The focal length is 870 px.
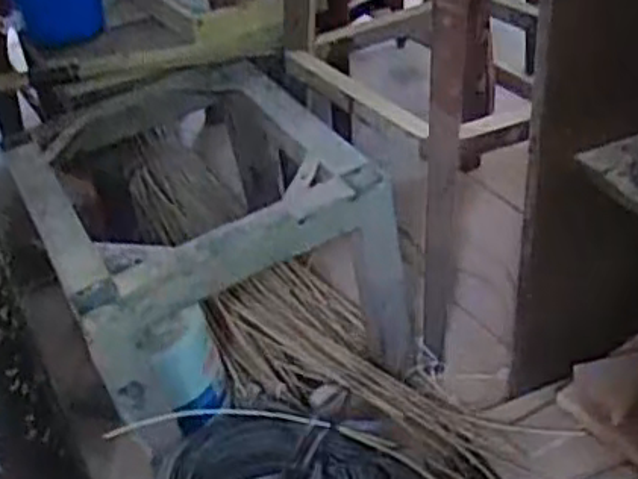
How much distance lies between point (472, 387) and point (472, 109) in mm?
899

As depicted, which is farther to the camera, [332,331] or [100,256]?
[332,331]

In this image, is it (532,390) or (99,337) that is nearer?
(99,337)

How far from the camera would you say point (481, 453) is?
3.394 ft

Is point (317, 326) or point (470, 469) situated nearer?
point (470, 469)

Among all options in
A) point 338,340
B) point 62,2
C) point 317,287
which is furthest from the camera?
point 62,2

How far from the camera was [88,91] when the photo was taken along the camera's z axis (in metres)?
1.32

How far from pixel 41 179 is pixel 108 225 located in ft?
1.13

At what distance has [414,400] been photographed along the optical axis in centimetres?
112.5

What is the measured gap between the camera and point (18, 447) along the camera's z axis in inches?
41.62

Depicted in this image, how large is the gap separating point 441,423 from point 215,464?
282 millimetres

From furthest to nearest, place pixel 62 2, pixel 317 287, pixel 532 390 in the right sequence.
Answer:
pixel 62 2
pixel 317 287
pixel 532 390

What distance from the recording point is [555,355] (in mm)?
1140

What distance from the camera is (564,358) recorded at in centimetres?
115.3

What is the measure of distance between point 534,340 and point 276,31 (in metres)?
0.61

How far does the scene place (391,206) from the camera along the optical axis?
1059mm

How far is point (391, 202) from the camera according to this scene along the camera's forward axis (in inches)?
41.56

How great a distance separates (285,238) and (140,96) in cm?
45.0

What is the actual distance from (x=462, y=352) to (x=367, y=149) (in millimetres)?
315

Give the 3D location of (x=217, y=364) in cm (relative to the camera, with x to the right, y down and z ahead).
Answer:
(-13.8, 17.0, 119.0)

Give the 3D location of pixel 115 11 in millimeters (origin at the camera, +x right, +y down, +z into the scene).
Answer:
(-343, -385, 1485)

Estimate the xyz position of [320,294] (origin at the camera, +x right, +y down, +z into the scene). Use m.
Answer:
(0.002, 0.086, 1.353)

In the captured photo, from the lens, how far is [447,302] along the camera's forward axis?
133.7 cm
